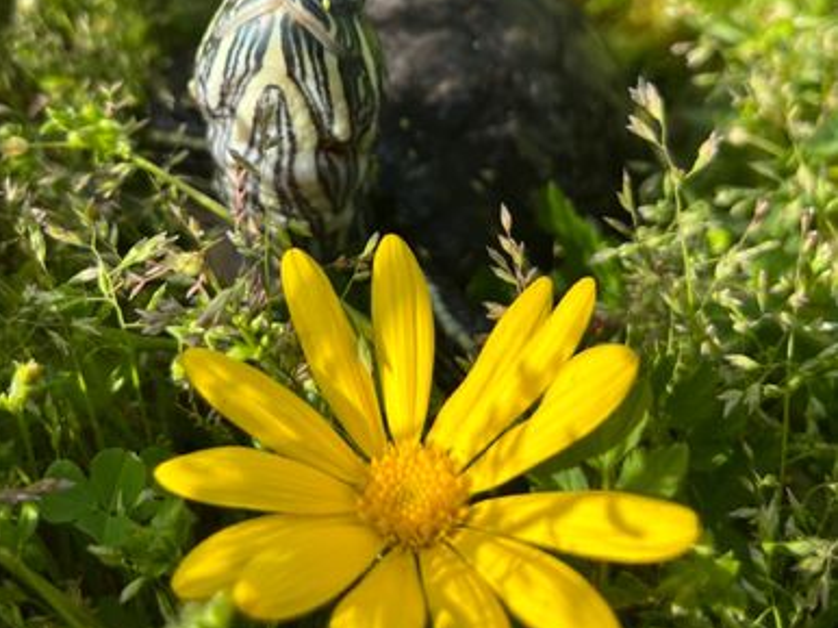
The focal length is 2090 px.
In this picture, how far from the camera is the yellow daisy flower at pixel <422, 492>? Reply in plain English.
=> The depth is 9.6 inches.
